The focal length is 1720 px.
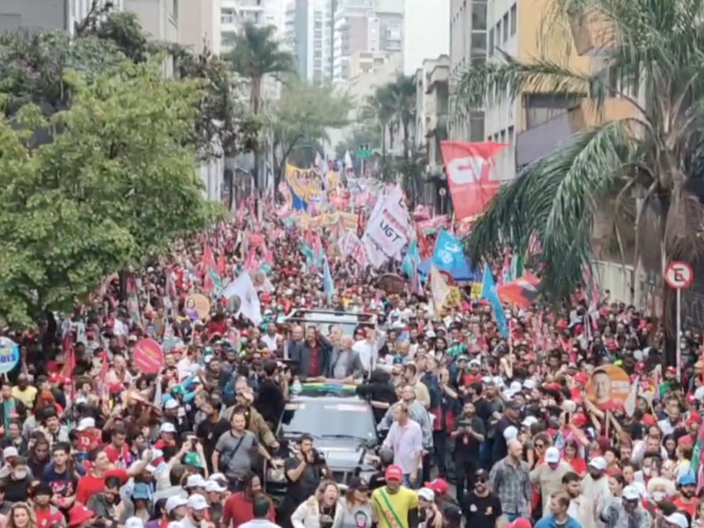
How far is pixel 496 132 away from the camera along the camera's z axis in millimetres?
64819

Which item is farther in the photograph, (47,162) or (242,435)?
(47,162)

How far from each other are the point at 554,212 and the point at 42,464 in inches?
407

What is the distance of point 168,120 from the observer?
2707cm

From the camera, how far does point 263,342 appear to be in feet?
76.7

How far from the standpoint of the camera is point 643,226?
78.9ft

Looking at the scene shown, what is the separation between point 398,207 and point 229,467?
20.4m

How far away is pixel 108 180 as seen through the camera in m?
25.9

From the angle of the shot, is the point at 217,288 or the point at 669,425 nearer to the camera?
the point at 669,425

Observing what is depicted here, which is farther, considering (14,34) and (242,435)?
(14,34)

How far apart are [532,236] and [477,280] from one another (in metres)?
8.83

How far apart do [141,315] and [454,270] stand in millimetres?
5885

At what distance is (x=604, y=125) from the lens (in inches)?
914

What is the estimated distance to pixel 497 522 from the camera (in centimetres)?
1327

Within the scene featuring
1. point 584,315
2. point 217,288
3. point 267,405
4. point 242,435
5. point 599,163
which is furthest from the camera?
point 217,288

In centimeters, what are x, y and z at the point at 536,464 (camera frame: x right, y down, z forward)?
(155, 168, 1449)

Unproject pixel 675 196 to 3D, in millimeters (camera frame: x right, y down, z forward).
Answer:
(4391, -912, 23475)

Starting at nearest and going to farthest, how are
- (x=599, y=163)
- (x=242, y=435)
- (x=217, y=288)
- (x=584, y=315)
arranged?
(x=242, y=435) → (x=599, y=163) → (x=584, y=315) → (x=217, y=288)

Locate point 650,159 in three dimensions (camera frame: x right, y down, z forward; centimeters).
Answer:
(411, -144, 2380)

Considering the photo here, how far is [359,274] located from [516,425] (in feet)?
79.9

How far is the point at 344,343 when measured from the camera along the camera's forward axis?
2099 cm

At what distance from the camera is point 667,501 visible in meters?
12.4

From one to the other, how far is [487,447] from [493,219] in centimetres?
791
